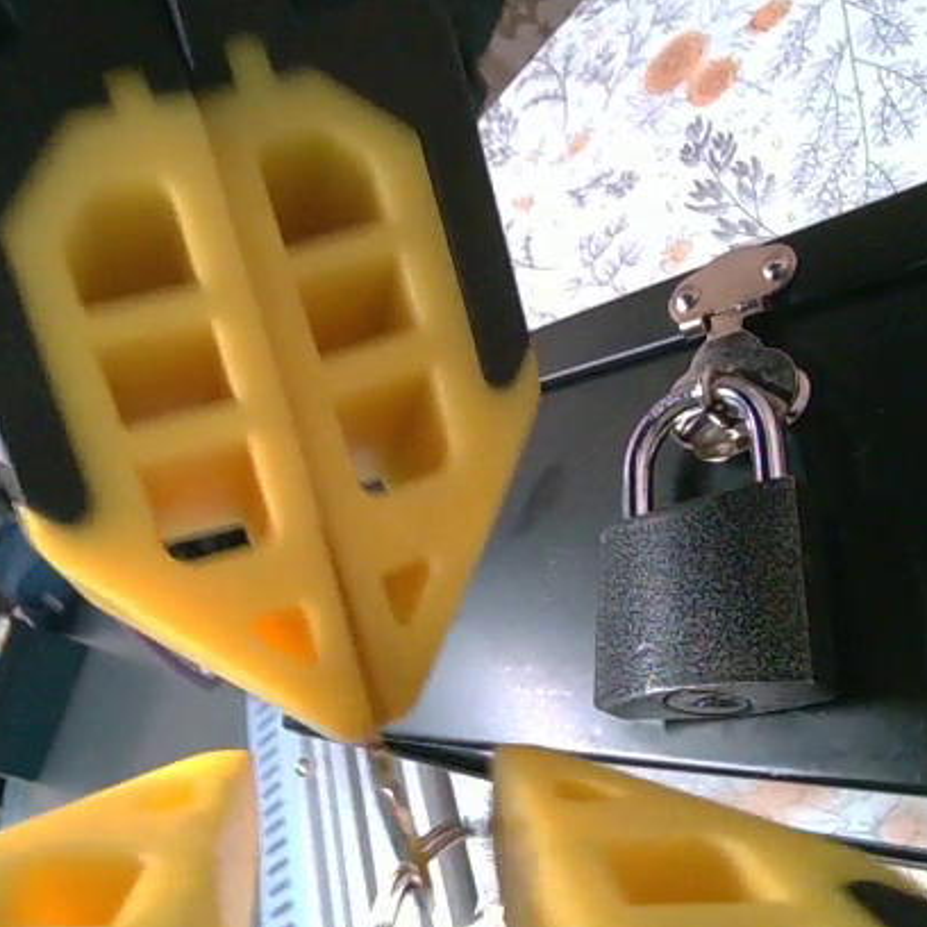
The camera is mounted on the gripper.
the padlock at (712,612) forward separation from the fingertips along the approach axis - 2.6cm
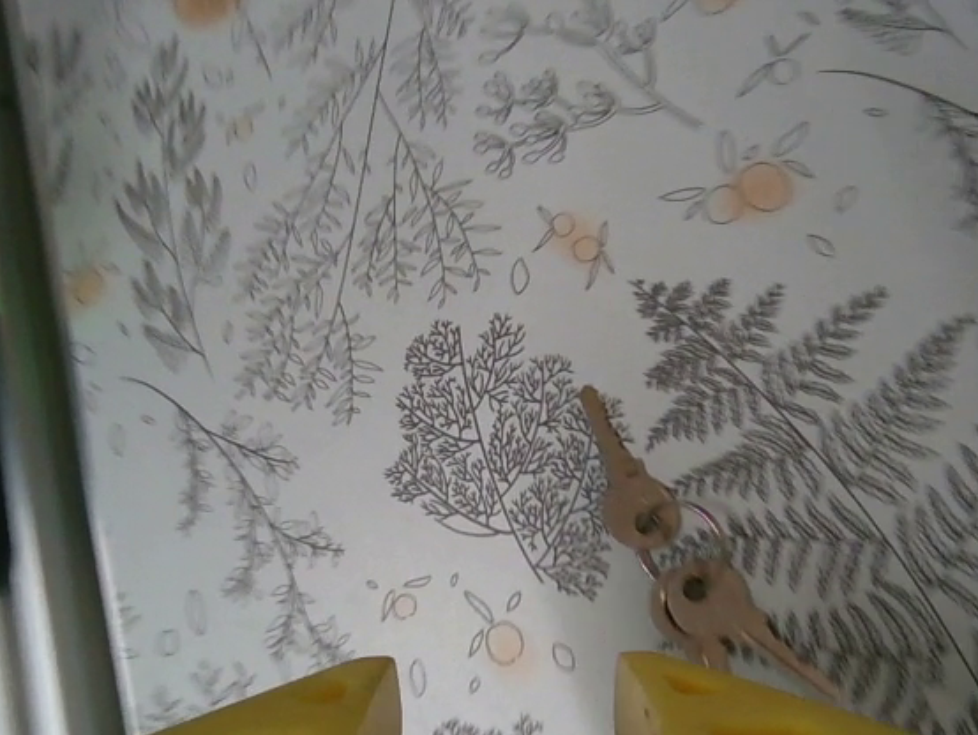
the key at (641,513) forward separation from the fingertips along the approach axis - 6.2cm
